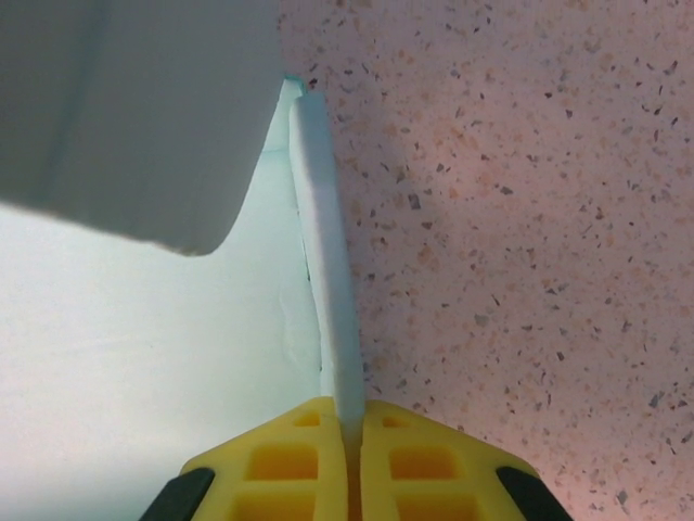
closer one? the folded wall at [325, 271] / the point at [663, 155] The folded wall at [325, 271] is closer.
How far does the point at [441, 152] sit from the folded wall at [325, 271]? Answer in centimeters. About 6.0 centimeters.
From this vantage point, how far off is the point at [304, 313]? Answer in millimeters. About 122 millimeters from the camera.
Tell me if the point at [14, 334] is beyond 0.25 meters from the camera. no
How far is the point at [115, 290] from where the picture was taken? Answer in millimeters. Roughly 119 millimeters.
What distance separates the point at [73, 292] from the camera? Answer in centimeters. Depth: 11.8 centimeters.
